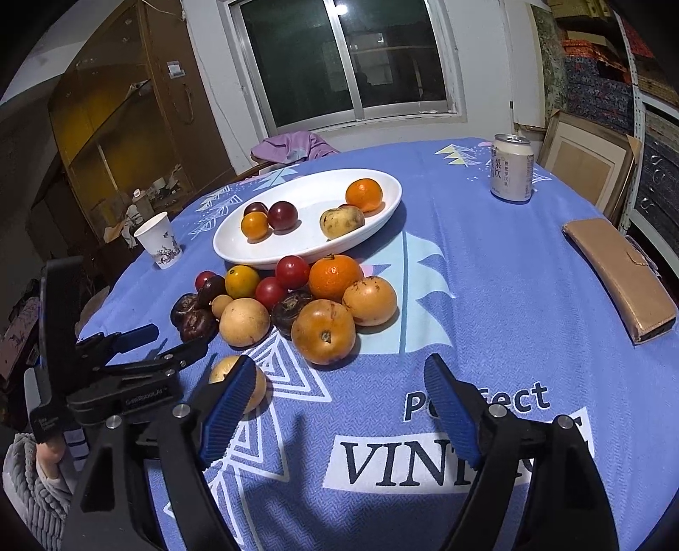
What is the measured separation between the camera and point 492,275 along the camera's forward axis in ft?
0.68

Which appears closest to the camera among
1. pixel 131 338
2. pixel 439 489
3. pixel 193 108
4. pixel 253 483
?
pixel 439 489

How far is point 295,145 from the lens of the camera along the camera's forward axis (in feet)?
3.42

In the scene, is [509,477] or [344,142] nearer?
[509,477]

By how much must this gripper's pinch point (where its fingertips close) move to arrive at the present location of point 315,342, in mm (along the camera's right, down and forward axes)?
(-17, -2, 37)

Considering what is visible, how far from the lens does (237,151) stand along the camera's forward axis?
132.5cm

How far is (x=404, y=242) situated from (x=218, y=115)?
5.003 ft

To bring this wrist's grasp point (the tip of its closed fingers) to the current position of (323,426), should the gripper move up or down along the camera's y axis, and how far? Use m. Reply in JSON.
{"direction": "down", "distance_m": 0.050}

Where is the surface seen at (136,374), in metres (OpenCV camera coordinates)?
(-0.132, 0.055, 0.123)

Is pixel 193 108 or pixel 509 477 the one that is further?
pixel 193 108

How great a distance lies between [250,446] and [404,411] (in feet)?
0.34

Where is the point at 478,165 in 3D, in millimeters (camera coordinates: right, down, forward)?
(256, -231, 401)

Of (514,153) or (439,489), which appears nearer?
(439,489)

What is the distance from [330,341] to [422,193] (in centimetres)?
28.5

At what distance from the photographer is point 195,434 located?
0.06 m

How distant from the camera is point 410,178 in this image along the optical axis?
40.7cm

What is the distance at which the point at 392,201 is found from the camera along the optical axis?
0.30m

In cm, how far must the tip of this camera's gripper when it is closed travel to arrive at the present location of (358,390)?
4.7

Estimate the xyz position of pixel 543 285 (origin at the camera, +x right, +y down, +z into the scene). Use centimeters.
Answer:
(17.9, -0.4, 18.0)

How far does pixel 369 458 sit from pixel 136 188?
2129 millimetres

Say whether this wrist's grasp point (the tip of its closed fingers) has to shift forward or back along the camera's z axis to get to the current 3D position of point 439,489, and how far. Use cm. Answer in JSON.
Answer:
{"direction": "back", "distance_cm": 3.3}

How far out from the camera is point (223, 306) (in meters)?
0.23

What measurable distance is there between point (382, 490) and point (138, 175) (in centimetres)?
209.2

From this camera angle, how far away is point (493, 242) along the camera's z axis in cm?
24.0

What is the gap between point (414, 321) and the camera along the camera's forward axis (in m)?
0.19

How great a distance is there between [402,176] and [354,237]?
25.0 centimetres

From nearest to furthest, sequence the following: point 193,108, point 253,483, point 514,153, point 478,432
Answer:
point 478,432, point 253,483, point 514,153, point 193,108
